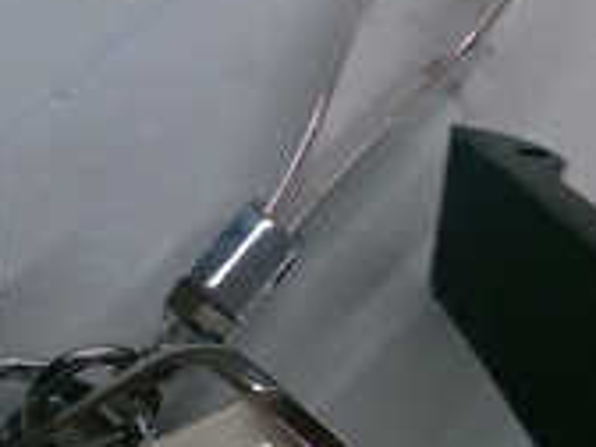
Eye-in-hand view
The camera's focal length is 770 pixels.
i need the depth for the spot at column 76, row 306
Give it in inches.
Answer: approx. 4 inches
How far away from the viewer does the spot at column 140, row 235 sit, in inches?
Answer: approx. 4 inches
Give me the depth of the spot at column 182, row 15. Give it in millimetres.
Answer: approx. 122 millimetres
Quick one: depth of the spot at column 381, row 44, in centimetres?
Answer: approx. 13 centimetres
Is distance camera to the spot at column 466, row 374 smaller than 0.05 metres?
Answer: no
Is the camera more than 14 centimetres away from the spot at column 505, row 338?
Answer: no
